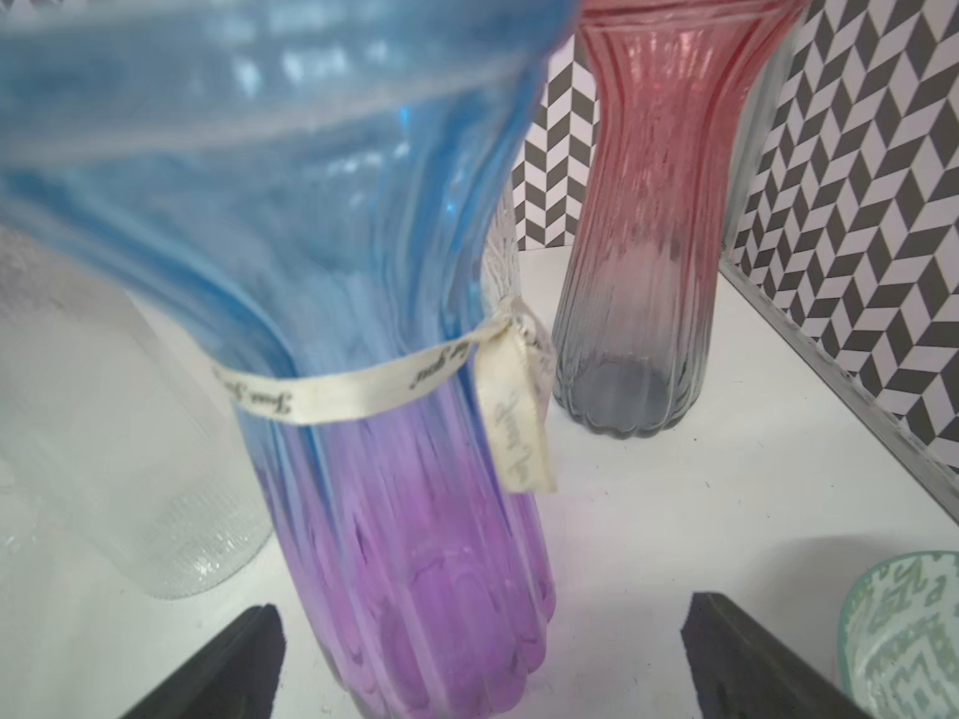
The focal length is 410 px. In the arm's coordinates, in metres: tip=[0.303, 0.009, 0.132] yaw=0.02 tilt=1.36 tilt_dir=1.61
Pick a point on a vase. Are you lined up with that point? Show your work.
Vase: pixel (676, 57)
Going straight down, the gripper lands: below the image
Offset right in the image ≈ 0.092 m
Offset up in the image ≈ 0.158 m
Image right, in the arm's axes = (cos(yaw), sin(yaw)) = (cos(0.02), sin(0.02)) = (1.000, 0.020)
Image up, in the arm's axes = (-sin(yaw), cos(yaw)) = (-0.020, 1.000)
Move = offset right * image right + offset up * image up = 0.092 * (1.000, 0.020) + 0.158 * (-0.020, 1.000) = (0.089, 0.160) m
Goal = tip + move = (0.303, 0.009) + (0.089, 0.160) = (0.392, 0.169) m
Length of the move = sqrt(0.089^2 + 0.160^2) = 0.183 m
Lined up (within 0.02 m)? 0.183 >= 0.02, so no
